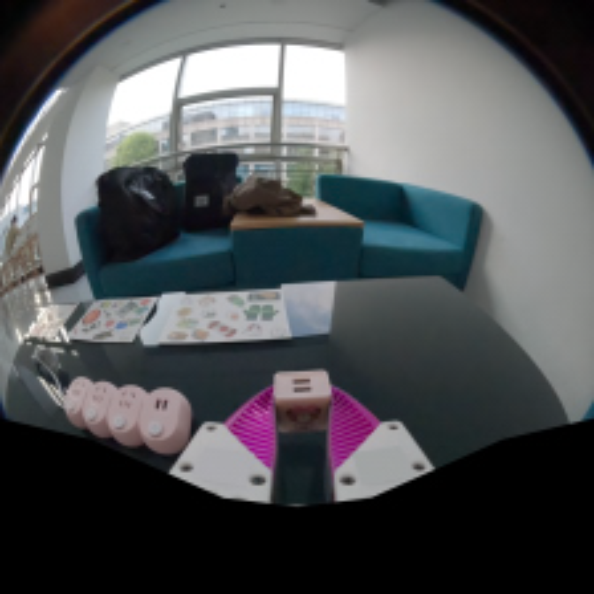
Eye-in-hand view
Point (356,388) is 0.0 cm above the table.
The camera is 22.2 cm above the table.
